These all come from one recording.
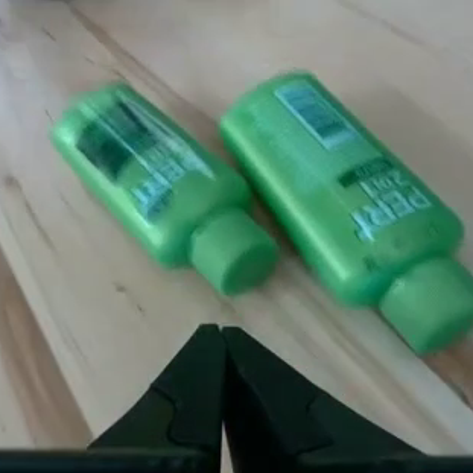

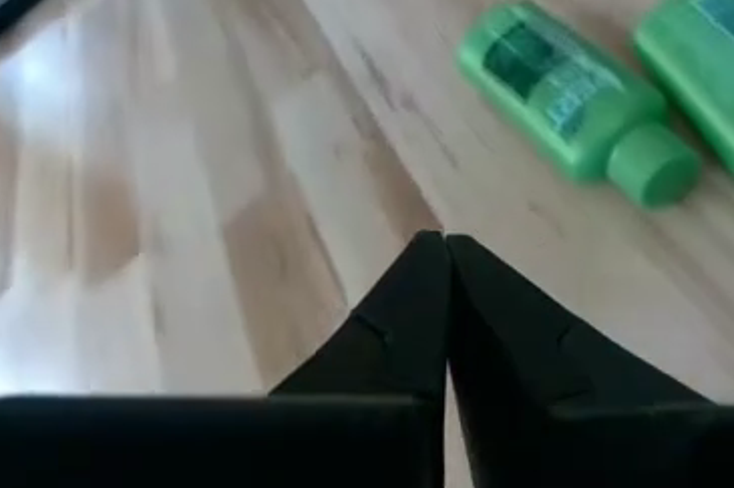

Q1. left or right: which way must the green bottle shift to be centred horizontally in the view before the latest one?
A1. left

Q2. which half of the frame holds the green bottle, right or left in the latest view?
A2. right

